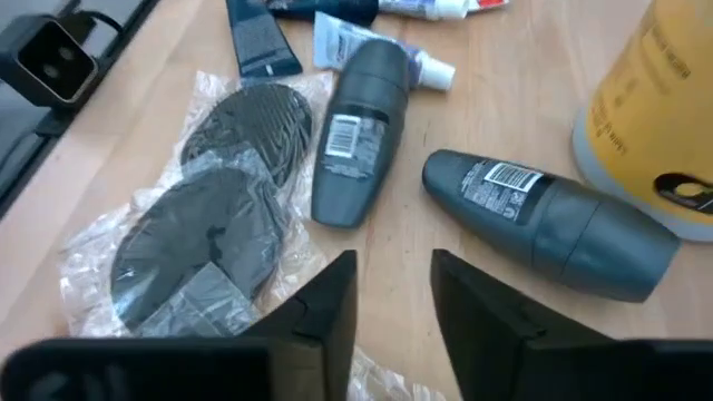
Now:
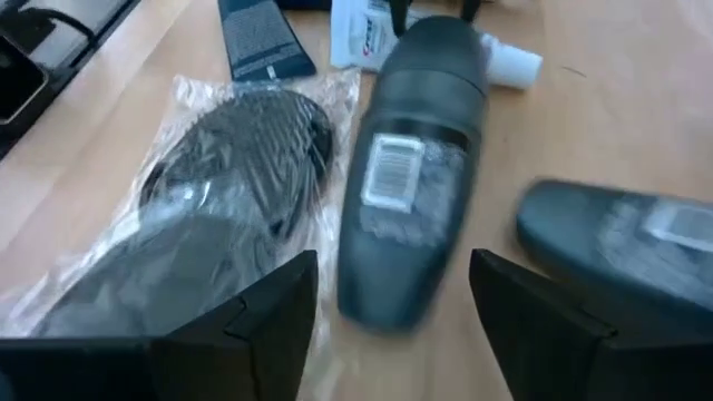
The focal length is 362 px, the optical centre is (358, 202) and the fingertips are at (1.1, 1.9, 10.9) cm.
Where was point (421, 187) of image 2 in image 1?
[358, 144]
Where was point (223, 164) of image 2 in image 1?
[238, 136]
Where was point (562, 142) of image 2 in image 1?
[464, 126]
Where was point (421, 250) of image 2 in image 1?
[358, 178]
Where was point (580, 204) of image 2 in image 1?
[457, 163]
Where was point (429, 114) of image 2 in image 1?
[367, 102]
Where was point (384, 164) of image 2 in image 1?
[338, 131]
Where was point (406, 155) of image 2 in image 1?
[351, 126]
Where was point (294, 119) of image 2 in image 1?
[286, 106]
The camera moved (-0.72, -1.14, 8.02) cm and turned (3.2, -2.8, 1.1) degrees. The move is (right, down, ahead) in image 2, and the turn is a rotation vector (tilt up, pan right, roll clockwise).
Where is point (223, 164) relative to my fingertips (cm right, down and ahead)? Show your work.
Same point in image 1: (238, 136)
Lens distortion: small
Without the rotation = (238, 136) rotated by (-3.2, 2.8, -1.1) degrees = (257, 160)
Parallax in x = 257 - 223 = 34 px
Pixels from centre = 257 - 358 = -101 px
Depth = (focal length · move right - pixels from centre · move ahead) / parallax = (362 · (-0.72) - (-101) · 8.02) / 34 = (-260.64 - (-810.02)) / 34 = 549.38 / 34 = 16.2 cm
Right of the camera = (x - centre x) · depth / focal length = (223 - 358) · 16.2 / 362 = -6.0 cm
Down from the camera = (y - centre y) · depth / focal length = (164 - 202) · 16.2 / 362 = -1.7 cm
Offset = (right, down, depth) - fingertips = (-6.0, -1.7, 16.2) - (1.1, 1.9, 10.9) = (-7.1, -3.6, 5.3) cm
If I closed now, would that point be between the fingertips? no
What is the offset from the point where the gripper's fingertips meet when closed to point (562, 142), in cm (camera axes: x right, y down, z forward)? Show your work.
Same point in image 1: (464, 126)
Lens distortion: small
Without the rotation = (464, 126) rotated by (-3.2, 2.8, -1.1) degrees = (481, 144)
Parallax in x = 481 - 562 = -81 px
Pixels from centre = 481 - 358 = 123 px
Depth = (focal length · move right - pixels from centre · move ahead) / parallax = (362 · (-0.72) - 123 · 8.02) / (-81) = (-260.64 - 986.46) / (-81) = -1247.1 / (-81) = 15.4 cm
Right of the camera = (x - centre x) · depth / focal length = (562 - 358) · 15.4 / 362 = 8.7 cm
Down from the camera = (y - centre y) · depth / focal length = (142 - 202) · 15.4 / 362 = -2.6 cm
Offset = (right, down, depth) - fingertips = (8.7, -2.6, 15.4) - (1.1, 1.9, 10.9) = (7.6, -4.5, 4.5) cm
If I closed now, would that point be between the fingertips? no
